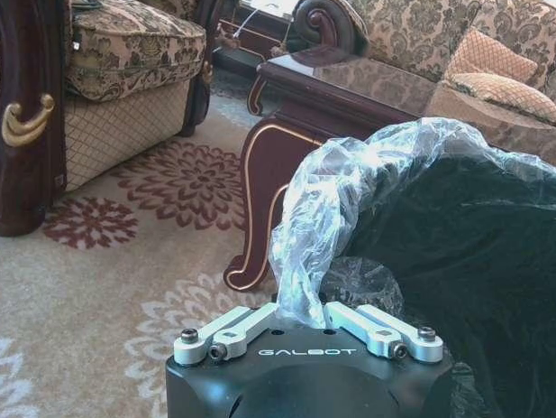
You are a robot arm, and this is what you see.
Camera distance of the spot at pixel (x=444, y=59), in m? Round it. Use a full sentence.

Relative to the camera, the spot at pixel (x=444, y=59) sits at a depth of 2.08 m.

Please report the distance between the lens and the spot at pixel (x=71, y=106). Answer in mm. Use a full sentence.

The spot at pixel (x=71, y=106) is at a depth of 786 mm.

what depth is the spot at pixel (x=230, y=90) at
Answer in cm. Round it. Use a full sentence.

Relative to the camera, the spot at pixel (x=230, y=90) sits at a depth of 230 cm.

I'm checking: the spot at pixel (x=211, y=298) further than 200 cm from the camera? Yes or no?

No.

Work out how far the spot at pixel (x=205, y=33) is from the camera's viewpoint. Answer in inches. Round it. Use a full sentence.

The distance between the lens and the spot at pixel (x=205, y=33) is 44 in.

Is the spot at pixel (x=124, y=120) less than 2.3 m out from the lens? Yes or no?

Yes.

